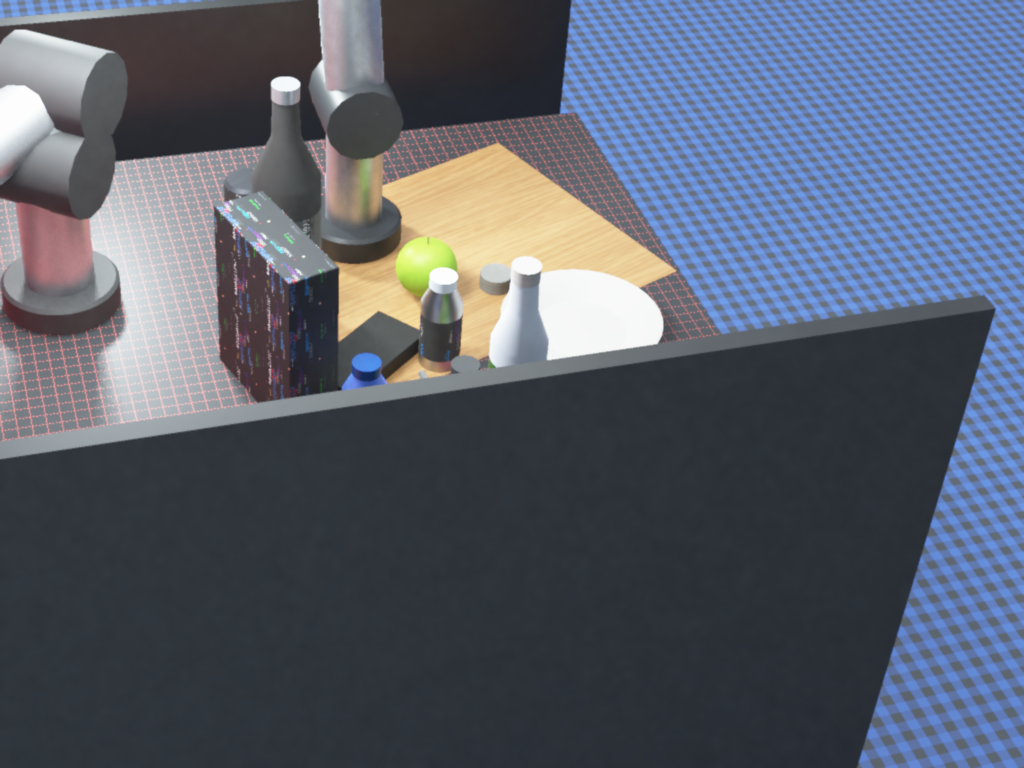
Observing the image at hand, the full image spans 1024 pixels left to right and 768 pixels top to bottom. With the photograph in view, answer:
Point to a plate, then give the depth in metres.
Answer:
[594,313], 2.111 metres

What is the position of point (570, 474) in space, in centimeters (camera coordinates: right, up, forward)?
(4.9, -7.7, 151.9)

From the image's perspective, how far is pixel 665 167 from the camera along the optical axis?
352.8cm

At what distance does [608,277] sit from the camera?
7.025 ft

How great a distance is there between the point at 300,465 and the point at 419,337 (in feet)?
1.979

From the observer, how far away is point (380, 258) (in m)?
2.165

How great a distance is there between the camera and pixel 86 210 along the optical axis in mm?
1941

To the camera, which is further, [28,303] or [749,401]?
[28,303]

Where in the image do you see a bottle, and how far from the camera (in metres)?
[440, 322], 1.967 metres

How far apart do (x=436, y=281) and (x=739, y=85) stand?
6.580 feet

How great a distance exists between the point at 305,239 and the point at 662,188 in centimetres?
172.3

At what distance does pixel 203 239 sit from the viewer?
217.8 centimetres

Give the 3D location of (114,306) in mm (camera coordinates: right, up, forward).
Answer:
(-452, 88, 2043)

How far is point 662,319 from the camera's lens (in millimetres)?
2083

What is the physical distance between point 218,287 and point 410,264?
0.247m

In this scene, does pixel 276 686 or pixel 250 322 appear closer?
pixel 276 686

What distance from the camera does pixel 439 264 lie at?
6.815ft

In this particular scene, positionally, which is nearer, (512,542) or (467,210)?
(512,542)

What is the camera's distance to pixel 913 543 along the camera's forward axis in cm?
172.9
